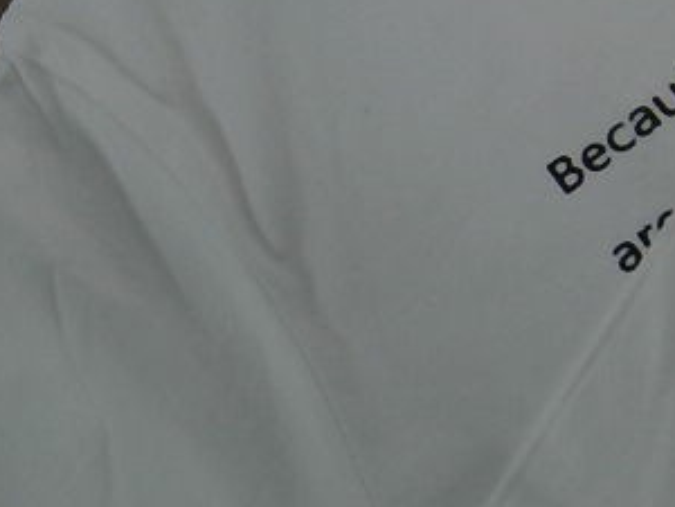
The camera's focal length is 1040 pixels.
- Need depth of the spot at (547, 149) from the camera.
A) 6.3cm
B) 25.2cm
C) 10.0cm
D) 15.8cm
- B
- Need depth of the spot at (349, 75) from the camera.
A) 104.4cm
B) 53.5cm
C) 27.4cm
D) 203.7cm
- C
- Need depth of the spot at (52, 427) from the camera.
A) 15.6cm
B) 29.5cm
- B
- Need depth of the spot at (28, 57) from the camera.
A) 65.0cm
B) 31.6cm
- B
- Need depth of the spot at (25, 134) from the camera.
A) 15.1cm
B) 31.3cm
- B
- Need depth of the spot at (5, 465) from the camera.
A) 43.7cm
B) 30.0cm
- B
